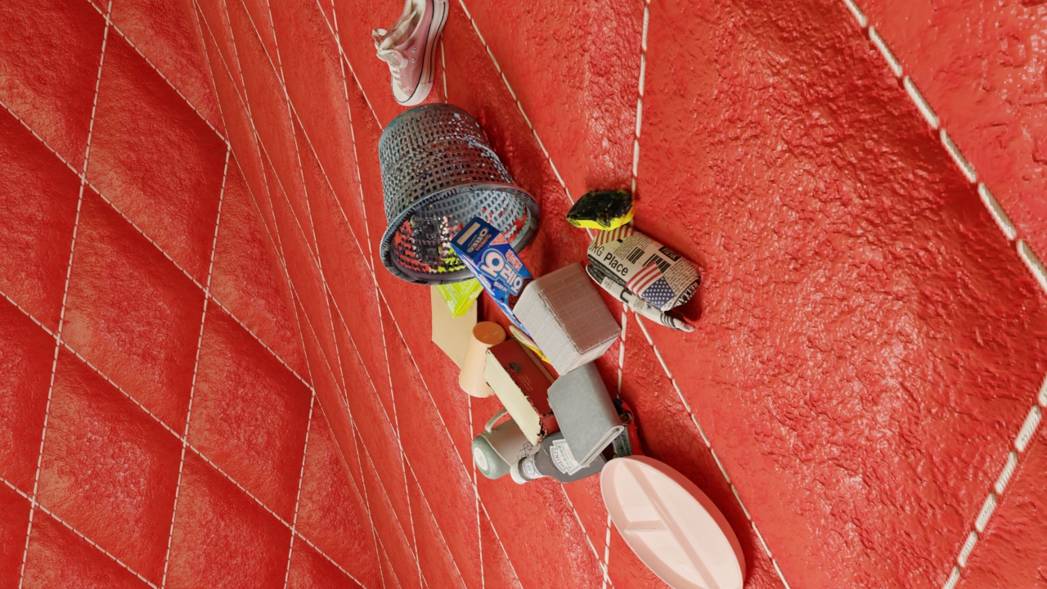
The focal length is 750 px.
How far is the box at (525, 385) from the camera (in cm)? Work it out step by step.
Edges: (495, 344), (558, 431)
Real span ≈ 17.1 cm
Apparent span = √((558 - 495)² + (431 - 344)²) = 107 px
Depth = focal length · real span / apparent span = 750 · 17.1 / 107 = 119.9 cm
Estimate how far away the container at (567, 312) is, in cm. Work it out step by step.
Edges: (539, 277), (592, 361)
Real span ≈ 13.3 cm
Apparent span = √((592 - 539)² + (361 - 277)²) = 99 px
Depth = focal length · real span / apparent span = 750 · 13.3 / 99 = 100.8 cm
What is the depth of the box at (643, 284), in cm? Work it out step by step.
Edges: (587, 264), (694, 329)
Real span ≈ 14.3 cm
Apparent span = √((694 - 587)² + (329 - 264)²) = 125 px
Depth = focal length · real span / apparent span = 750 · 14.3 / 125 = 85.8 cm
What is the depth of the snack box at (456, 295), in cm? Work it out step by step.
Edges: (446, 304), (482, 285)
Real span ≈ 6.8 cm
Apparent span = √((482 - 446)² + (304 - 285)²) = 41 px
Depth = focal length · real span / apparent span = 750 · 6.8 / 41 = 124.4 cm
